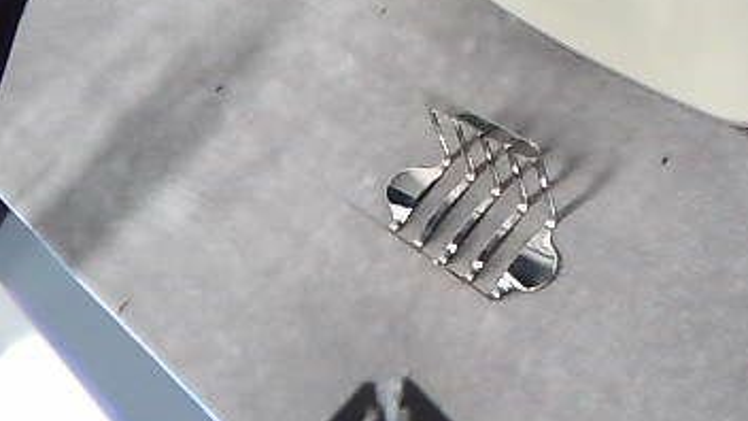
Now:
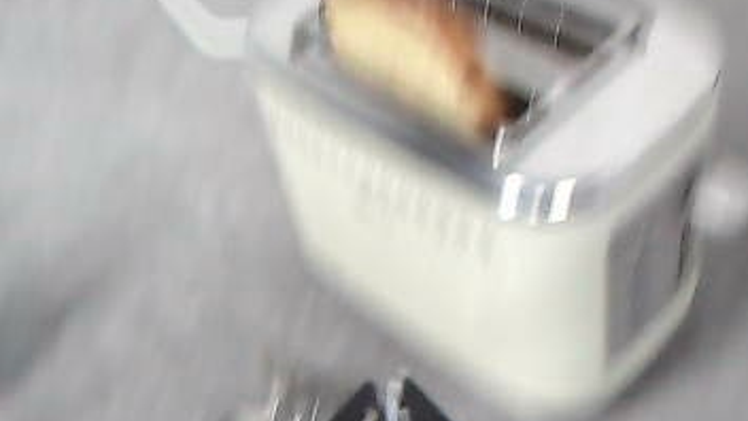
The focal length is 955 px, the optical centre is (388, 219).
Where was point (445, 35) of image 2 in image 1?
out of view
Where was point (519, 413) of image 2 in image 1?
[723, 130]
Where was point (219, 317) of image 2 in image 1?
[380, 63]
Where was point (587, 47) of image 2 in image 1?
out of view
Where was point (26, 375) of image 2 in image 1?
[199, 145]
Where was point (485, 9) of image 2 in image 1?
out of view
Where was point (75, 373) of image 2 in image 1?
[245, 138]
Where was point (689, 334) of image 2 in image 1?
out of view
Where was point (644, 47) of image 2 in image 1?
out of view
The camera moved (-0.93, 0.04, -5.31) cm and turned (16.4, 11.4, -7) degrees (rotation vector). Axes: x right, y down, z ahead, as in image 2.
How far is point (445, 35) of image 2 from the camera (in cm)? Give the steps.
In image 1: out of view, so can't triangulate
Depth ≈ 44.7 cm
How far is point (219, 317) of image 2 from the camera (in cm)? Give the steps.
In image 1: (380, 63)
Lens distortion: small
Without the rotation = (380, 63) rotated by (-16.4, -11.4, 7) degrees = (189, 326)
Disparity in x = 189 - 219 = -30 px
Pixels from centre = 189 - 388 = -199 px
Depth = (focal length * move right - pixels from centre * move ahead) / disparity = (955 * (-0.93) - (-199) * (-5.31)) / (-30) = (-888.15 - 1056.69) / (-30) = -1944.84 / (-30) = 64.8 cm
